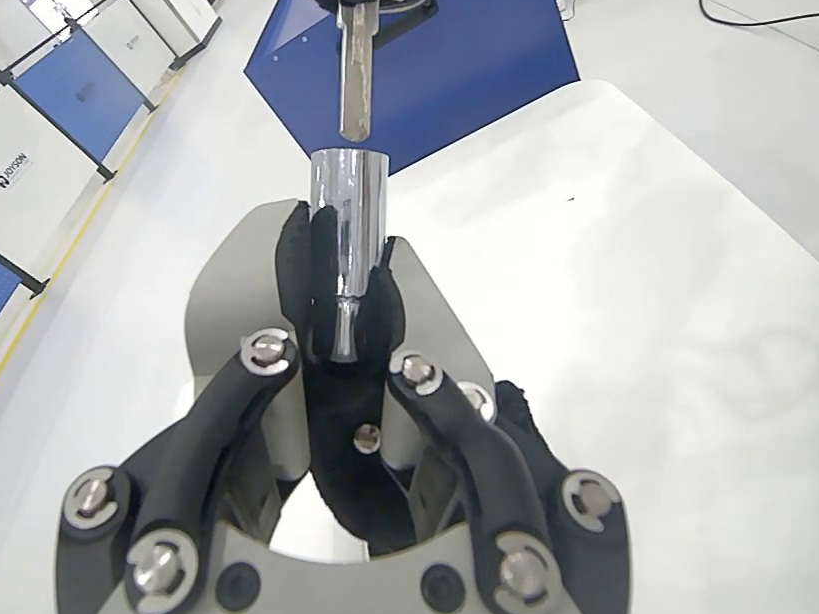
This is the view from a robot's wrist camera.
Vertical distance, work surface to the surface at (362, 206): 11 in.
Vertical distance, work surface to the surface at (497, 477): 11 in.
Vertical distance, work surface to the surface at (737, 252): 0 in.
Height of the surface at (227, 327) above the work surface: 12 in.
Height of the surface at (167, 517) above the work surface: 12 in.
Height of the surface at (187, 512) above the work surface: 12 in.
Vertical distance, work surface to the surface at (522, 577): 11 in.
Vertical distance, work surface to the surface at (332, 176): 12 in.
